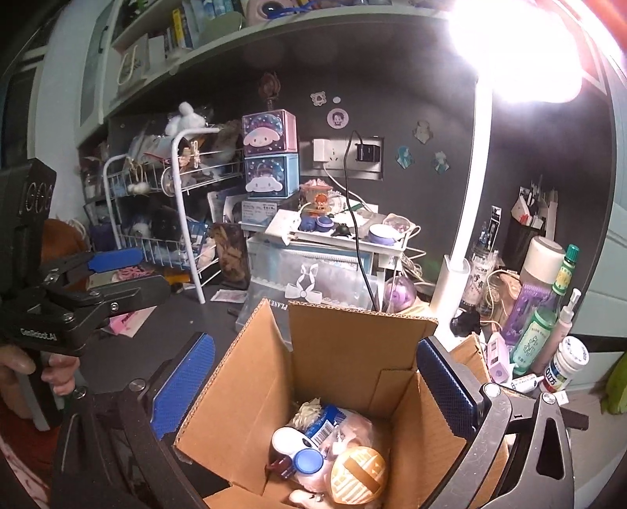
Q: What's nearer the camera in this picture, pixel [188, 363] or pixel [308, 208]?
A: pixel [188, 363]
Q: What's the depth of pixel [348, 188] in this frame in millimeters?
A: 539
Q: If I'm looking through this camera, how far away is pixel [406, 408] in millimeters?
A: 210
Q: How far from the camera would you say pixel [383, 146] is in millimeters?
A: 469
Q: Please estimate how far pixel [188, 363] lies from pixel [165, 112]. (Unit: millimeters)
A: 906
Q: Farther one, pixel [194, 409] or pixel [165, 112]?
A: pixel [165, 112]
